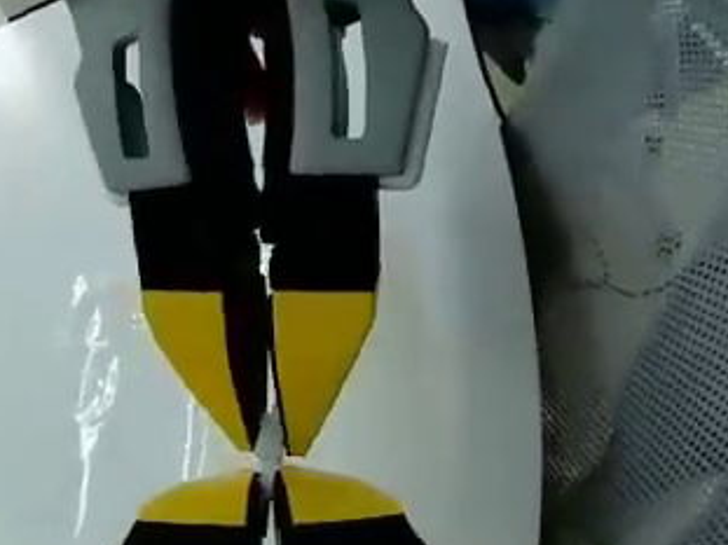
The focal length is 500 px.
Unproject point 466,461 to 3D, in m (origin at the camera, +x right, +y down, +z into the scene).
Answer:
(0.047, 0.080, 0.200)

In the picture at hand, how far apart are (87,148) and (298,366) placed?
0.373 metres

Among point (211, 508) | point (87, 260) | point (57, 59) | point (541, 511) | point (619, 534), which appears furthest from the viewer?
point (57, 59)

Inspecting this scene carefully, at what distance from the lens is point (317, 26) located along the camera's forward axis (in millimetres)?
92

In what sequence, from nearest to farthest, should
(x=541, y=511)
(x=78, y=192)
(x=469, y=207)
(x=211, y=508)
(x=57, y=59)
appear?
1. (x=211, y=508)
2. (x=541, y=511)
3. (x=469, y=207)
4. (x=78, y=192)
5. (x=57, y=59)

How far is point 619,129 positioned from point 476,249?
98mm

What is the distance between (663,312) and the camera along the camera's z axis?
0.176 meters

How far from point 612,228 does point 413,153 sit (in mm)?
158

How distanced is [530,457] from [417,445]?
0.164 ft

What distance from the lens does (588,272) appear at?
227 mm

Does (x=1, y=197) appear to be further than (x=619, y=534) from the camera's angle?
Yes

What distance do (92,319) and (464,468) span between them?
229 mm

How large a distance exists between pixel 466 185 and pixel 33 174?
0.377 metres

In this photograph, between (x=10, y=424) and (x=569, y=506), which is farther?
(x=10, y=424)

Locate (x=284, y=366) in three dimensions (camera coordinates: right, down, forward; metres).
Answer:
(-0.018, 0.022, 0.114)

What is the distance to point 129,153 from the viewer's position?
0.105 m

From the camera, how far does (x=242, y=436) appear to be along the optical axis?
0.415 ft

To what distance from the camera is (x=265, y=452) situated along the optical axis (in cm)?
12.6

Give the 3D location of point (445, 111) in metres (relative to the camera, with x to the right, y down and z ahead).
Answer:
(0.058, -0.107, 0.322)

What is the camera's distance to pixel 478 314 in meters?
0.238

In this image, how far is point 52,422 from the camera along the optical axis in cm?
23.5

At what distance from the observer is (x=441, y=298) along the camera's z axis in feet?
0.809
